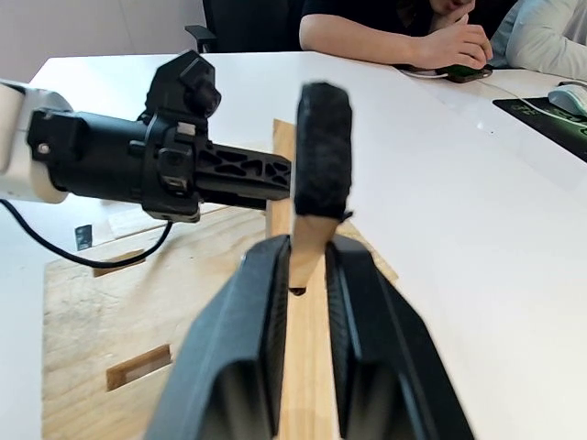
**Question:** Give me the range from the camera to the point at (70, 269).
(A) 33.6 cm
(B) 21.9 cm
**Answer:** B

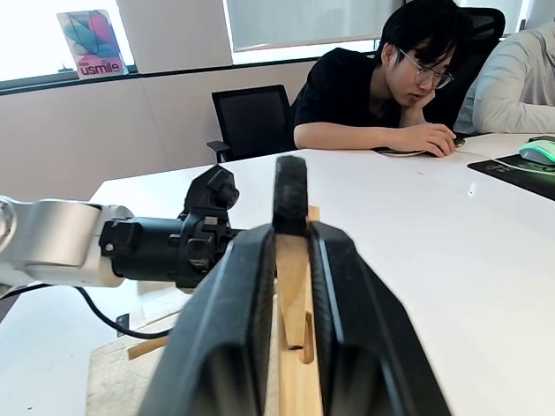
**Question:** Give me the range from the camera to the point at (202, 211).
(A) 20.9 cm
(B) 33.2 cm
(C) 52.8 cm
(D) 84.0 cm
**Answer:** A

